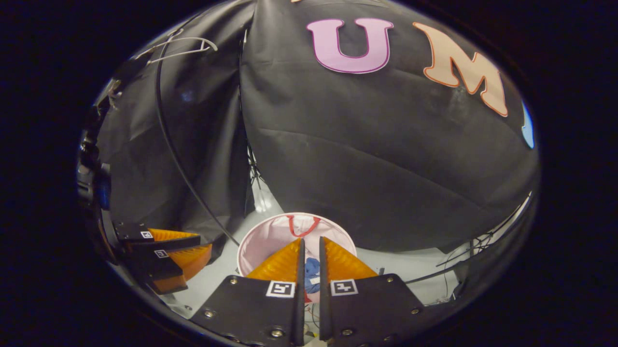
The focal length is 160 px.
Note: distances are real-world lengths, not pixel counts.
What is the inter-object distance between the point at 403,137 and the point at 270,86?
0.510 m

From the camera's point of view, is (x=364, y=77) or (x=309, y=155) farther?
(x=309, y=155)

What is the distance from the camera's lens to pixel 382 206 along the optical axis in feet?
1.815

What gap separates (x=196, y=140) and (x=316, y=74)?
542 millimetres

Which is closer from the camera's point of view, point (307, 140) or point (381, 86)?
point (381, 86)

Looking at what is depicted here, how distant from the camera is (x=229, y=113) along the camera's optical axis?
533 millimetres

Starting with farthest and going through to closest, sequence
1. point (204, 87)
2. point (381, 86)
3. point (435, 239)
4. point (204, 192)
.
point (204, 192), point (435, 239), point (204, 87), point (381, 86)

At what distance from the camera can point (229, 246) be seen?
89.6 cm

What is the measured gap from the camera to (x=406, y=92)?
0.300 m

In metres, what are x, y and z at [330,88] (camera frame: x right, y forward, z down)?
(0.061, 0.404, -0.315)

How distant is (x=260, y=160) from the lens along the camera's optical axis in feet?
2.423

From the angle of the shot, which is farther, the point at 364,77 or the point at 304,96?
the point at 304,96

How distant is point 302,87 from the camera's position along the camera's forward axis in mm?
440

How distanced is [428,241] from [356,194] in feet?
1.601

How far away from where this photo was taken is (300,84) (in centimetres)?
43.6

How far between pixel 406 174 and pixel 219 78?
31.39 inches

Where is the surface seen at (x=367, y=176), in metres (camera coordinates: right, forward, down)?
(0.200, 0.517, -0.003)

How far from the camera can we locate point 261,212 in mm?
943

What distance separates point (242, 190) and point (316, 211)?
41.6cm

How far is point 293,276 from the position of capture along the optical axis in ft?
0.248

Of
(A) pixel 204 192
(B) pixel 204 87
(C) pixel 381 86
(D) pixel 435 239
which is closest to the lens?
(C) pixel 381 86

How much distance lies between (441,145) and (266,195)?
96.4cm

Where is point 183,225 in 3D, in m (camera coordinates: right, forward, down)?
(-0.771, 0.652, 0.330)
